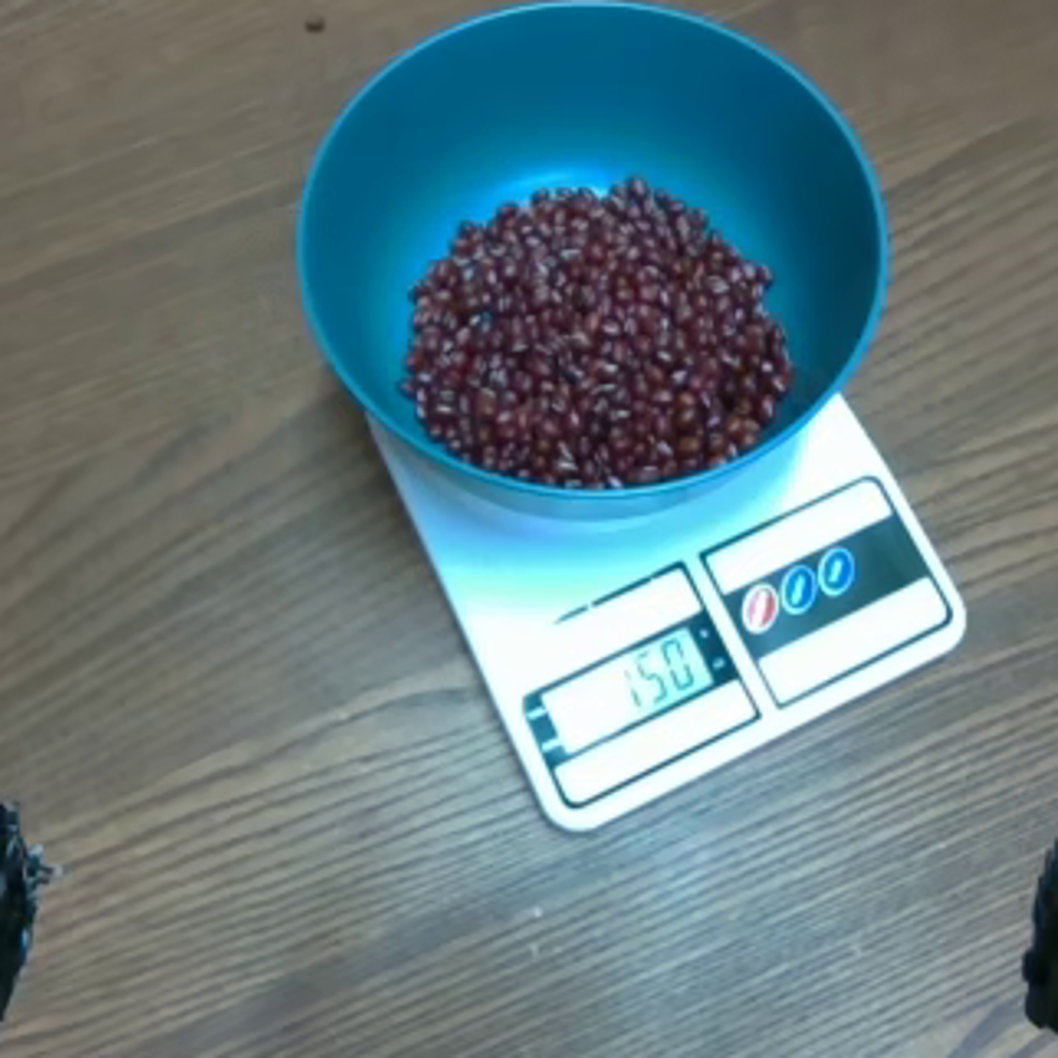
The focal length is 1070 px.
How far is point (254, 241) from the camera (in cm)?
42.6
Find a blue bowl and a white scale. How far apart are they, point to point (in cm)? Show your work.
Blue bowl: at (570, 93), depth ≈ 35.7 cm
White scale: at (681, 629), depth ≈ 34.4 cm
Gap across the image ≈ 18.1 cm
Depth gap = 35.7 - 34.4 = 1.3 cm
Distance = √(gap across the image² + depth gap²) = √(18.1² + 1.3²) = 18.1 cm
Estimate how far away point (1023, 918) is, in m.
0.328
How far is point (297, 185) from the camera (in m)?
0.436
